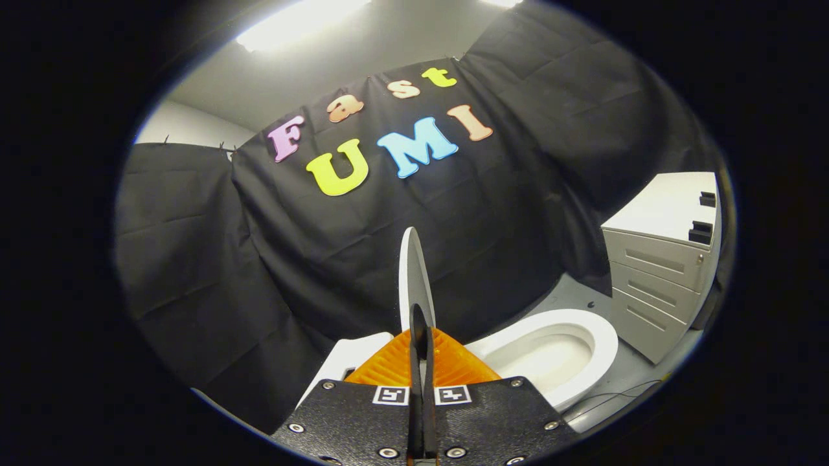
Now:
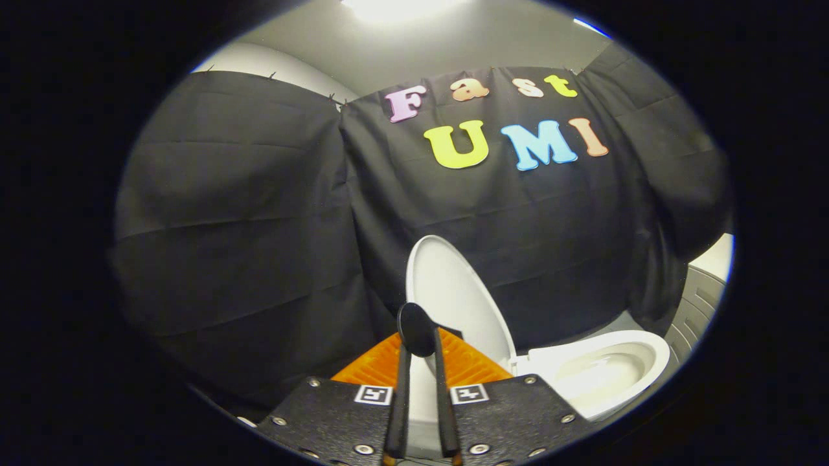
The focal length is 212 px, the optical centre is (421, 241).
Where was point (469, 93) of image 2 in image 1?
[344, 111]
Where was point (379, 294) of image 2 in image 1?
[315, 327]
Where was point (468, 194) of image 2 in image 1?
[357, 216]
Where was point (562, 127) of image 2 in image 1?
[439, 121]
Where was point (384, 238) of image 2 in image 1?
[300, 278]
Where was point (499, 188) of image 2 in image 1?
[386, 201]
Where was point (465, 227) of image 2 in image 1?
[363, 249]
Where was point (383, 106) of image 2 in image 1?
[267, 146]
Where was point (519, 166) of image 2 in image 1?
[400, 174]
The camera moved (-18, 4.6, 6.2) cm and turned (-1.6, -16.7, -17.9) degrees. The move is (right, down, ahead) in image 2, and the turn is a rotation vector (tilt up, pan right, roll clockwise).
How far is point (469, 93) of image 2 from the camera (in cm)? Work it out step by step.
Match in image 1: (344, 111)
Lens distortion: too large to triangulate
Depth ≈ 98.5 cm
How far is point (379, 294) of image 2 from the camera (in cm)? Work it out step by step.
Match in image 1: (315, 327)
Lens distortion: too large to triangulate
Depth ≈ 104.8 cm
